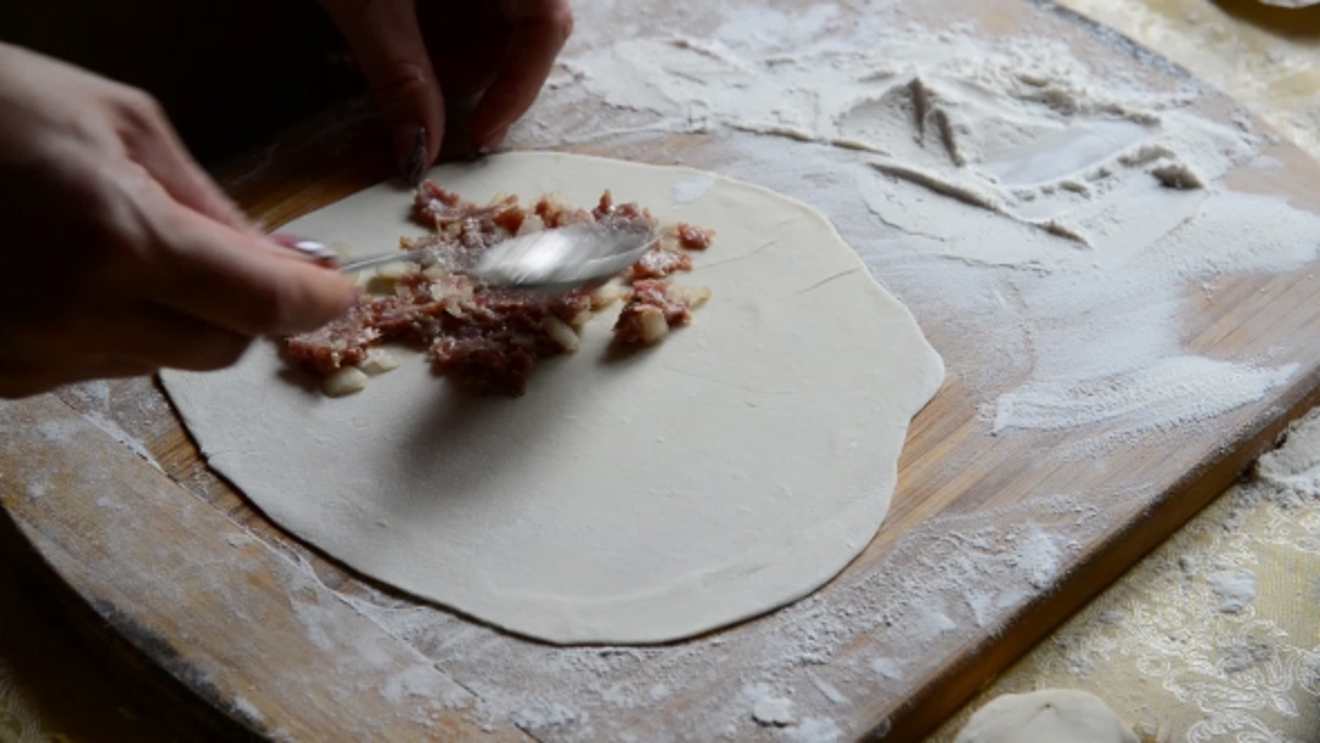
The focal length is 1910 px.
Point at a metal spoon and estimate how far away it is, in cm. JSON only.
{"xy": [522, 256], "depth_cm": 49.1}
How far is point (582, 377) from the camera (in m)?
0.488
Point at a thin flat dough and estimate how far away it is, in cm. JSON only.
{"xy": [600, 428], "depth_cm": 47.4}
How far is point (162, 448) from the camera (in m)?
0.472
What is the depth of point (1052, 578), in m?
0.441
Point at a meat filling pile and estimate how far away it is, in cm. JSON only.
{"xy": [488, 312], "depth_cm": 49.5}
